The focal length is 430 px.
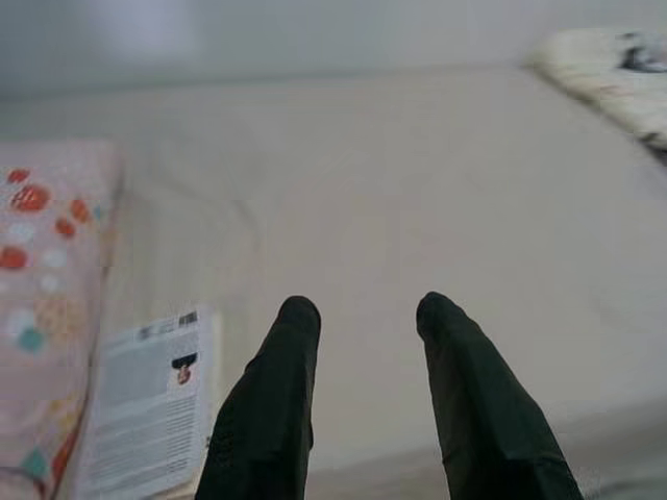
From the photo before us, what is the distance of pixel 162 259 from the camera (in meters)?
0.548

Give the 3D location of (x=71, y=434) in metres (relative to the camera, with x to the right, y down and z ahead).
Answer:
(-0.243, 0.171, 0.387)

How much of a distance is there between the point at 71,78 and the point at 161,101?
0.638ft

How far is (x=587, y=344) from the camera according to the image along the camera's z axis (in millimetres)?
472

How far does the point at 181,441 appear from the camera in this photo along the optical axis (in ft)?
1.262

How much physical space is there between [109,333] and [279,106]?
548mm

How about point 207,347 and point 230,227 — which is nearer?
point 207,347

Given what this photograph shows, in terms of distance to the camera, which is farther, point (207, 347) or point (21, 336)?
point (207, 347)

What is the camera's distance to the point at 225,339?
1.517 feet

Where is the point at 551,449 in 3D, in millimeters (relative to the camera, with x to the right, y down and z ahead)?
(32, 30, 62)

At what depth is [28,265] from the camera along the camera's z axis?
0.425 metres

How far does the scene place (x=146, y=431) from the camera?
1.269 ft

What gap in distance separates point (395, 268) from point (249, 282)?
0.607 feet

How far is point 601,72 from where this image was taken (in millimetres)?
879

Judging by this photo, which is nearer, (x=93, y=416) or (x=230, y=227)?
(x=93, y=416)

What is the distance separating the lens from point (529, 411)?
65 mm

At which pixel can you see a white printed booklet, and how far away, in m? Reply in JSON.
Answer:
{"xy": [147, 407], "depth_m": 0.401}

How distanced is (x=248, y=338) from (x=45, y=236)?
0.245 m
